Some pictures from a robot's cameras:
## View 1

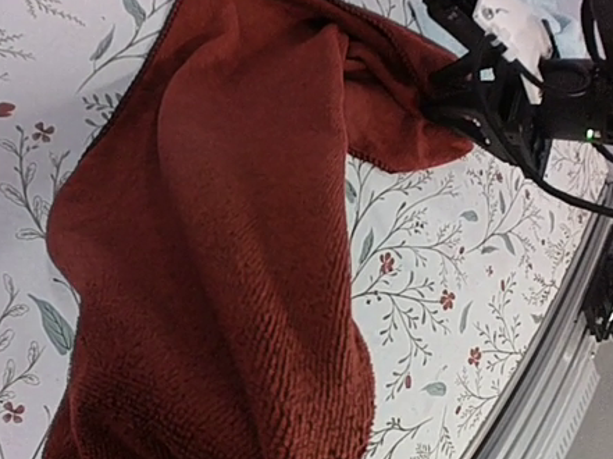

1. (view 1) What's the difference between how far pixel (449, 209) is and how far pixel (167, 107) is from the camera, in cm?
With pixel (167, 107) set to zero depth, pixel (449, 209) sits at 17.5 cm.
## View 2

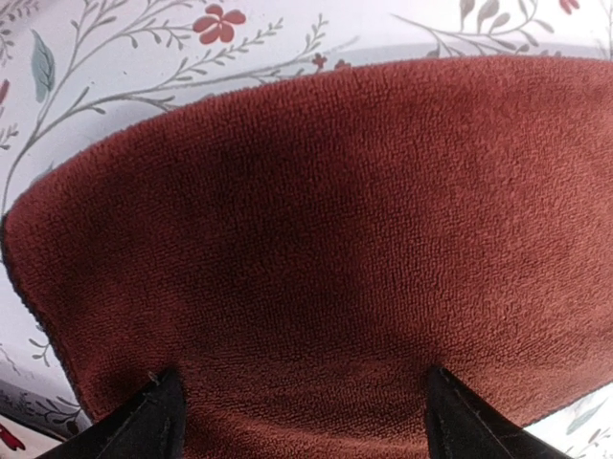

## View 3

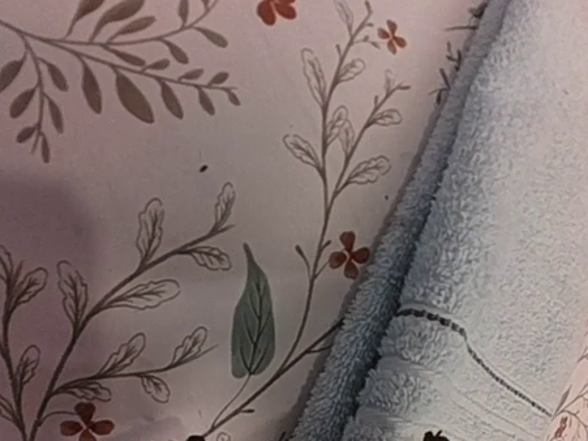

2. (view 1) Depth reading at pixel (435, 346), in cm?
Pixel (435, 346) has a depth from the camera of 36.1 cm.
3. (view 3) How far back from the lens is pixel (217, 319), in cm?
From the look of it, pixel (217, 319) is 11.0 cm from the camera.
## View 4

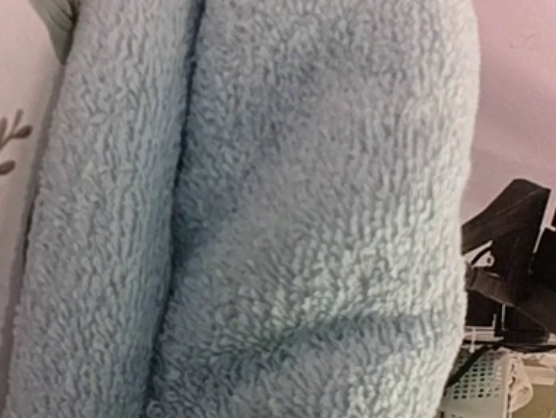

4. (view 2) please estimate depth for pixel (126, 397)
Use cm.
Pixel (126, 397) is at a depth of 9.3 cm.
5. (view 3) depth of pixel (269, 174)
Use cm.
The camera's distance to pixel (269, 174) comes out to 11.8 cm.
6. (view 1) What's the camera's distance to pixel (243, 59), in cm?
Along the camera's viewing axis, pixel (243, 59) is 28.8 cm out.
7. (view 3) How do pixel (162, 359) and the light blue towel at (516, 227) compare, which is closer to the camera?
Comparing how far pixel (162, 359) and the light blue towel at (516, 227) are from the camera, the nearer is pixel (162, 359).
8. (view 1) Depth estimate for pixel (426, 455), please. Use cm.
The camera's distance to pixel (426, 455) comes out to 34.0 cm.
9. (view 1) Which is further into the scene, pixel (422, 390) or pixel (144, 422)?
Of pixel (422, 390) and pixel (144, 422), the one farther from the camera is pixel (422, 390).
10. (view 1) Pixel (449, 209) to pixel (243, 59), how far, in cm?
A string stretched from pixel (449, 209) to pixel (243, 59) would measure 21.5 cm.
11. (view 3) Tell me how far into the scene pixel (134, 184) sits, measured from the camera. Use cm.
From where the picture was taken, pixel (134, 184) is about 10.0 cm away.
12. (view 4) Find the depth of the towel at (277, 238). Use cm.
The towel at (277, 238) is at a depth of 7.7 cm.
